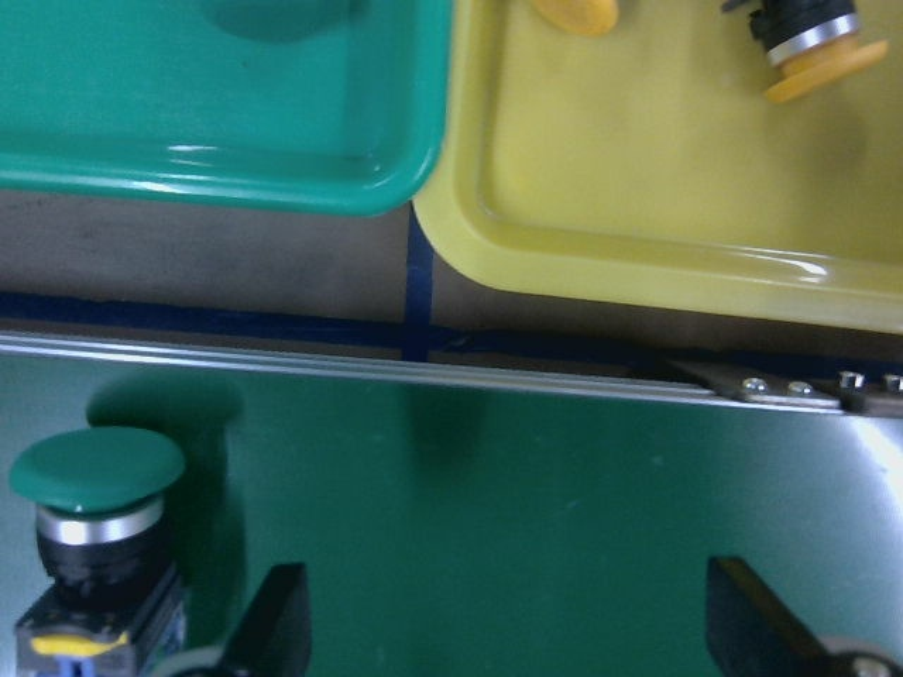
Query: What's the left/right, up/down, in/out move that gets the jaws onto the green tray at (284, 105)? Spell it out.
Result: Seven centimetres left, then thirteen centimetres up, then eight centimetres forward.
Query: Identify whether the green button is left or right of the gripper in the image.
Result: Left.
Query: how far till the fingertips are even with the green button
Spell it out.
Result: One centimetre.
Query: Does the yellow tray at (622, 168) lie on the left-hand or right-hand side of the gripper?
Result: Right.
